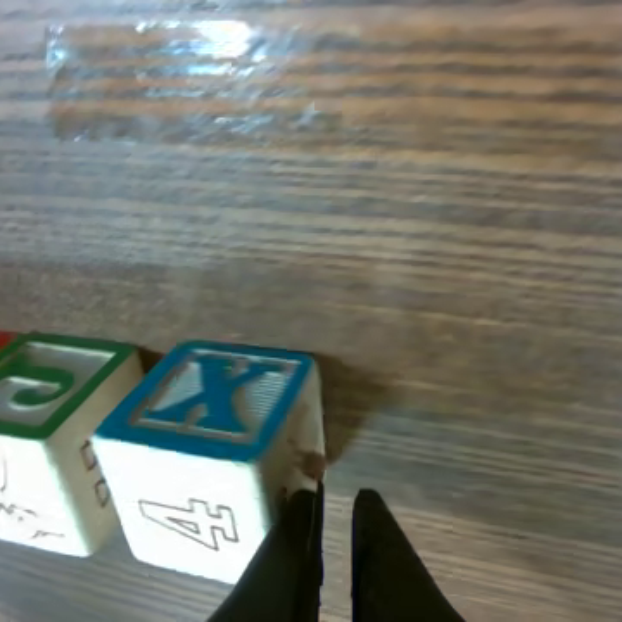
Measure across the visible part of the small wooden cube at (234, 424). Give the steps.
Real span ~ 4.4 cm
Edges: (131, 547), (296, 352)
Span in the image = sqrt((296 - 131)**2 + (547 - 352)**2) = 255 px
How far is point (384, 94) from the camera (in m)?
0.079
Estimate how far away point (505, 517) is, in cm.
11.3
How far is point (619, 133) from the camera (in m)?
0.074
